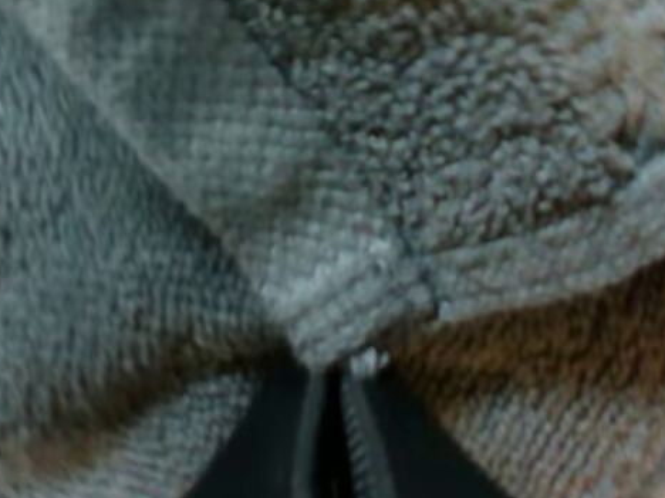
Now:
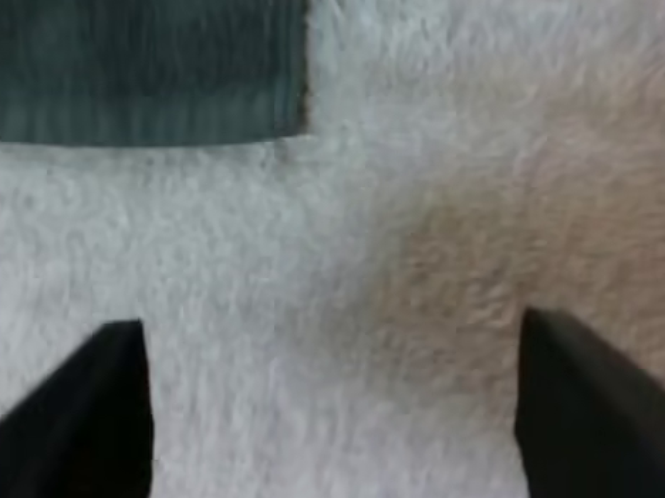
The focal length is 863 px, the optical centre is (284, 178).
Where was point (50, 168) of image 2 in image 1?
out of view
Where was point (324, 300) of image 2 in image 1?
out of view
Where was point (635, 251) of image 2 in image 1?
out of view
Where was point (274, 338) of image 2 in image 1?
out of view
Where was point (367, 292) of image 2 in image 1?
out of view
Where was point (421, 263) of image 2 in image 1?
out of view
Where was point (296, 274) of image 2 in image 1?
out of view
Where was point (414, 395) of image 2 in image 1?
out of view
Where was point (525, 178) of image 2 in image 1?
out of view
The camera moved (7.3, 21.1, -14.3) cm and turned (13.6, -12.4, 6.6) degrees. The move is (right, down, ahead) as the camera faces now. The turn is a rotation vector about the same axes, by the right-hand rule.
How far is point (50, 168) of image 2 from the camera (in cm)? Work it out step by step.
Same point in image 1: out of view, so can't triangulate
Estimated depth ≈ 26.5 cm
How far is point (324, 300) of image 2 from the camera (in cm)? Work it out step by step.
Same point in image 1: out of view, so can't triangulate
Estimated depth ≈ 23.9 cm
